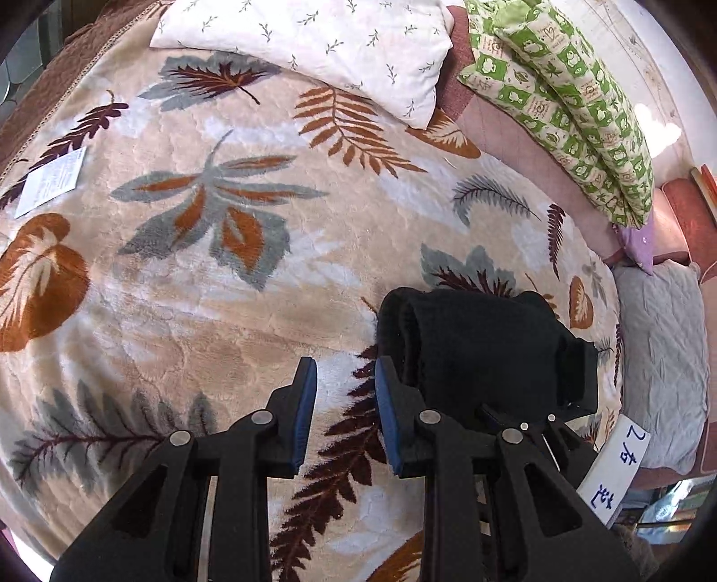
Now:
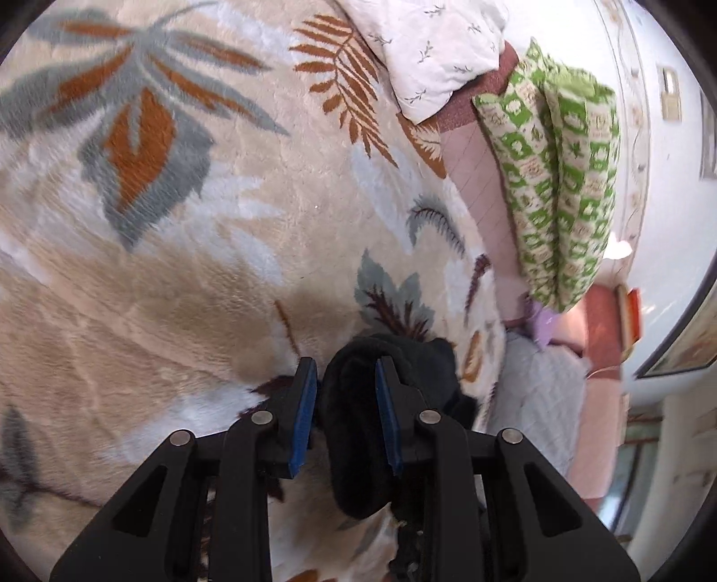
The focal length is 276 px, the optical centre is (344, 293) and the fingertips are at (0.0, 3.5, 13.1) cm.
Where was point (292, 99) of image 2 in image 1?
[320, 169]
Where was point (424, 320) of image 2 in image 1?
[504, 281]
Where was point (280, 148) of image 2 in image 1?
[327, 204]
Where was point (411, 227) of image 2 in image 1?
[459, 212]
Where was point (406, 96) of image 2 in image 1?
[402, 114]
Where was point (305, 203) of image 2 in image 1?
[359, 231]
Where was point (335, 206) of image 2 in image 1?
[383, 225]
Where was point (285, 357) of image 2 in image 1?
[376, 331]
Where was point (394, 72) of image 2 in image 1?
[381, 103]
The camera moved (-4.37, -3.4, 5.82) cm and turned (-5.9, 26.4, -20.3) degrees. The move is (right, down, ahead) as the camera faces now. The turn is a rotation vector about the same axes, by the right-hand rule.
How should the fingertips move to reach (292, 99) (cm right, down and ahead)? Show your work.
Match in image 1: (320, 169)
Lens distortion: too large to triangulate
Depth by eye ≈ 13.9 cm
Right of the camera ≈ -3.3 cm
Down from the camera ≈ -12.1 cm
From the fingertips = (right, down, depth) − fingertips = (-3.3, -12.1, 13.9) − (0.0, 3.5, 13.1) = (-3.3, -15.6, 0.8) cm
Would the fingertips close on that exact spot? no
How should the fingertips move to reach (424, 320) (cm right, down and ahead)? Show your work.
Match in image 1: (504, 281)
Lens distortion: too large to triangulate
Depth by eye ≈ 29.1 cm
Right of the camera ≈ 8.7 cm
Down from the camera ≈ 2.9 cm
From the fingertips = (right, down, depth) − fingertips = (8.7, 2.9, 29.1) − (0.0, 3.5, 13.1) = (8.7, -0.6, 16.0) cm
Would the fingertips close on that exact spot? no
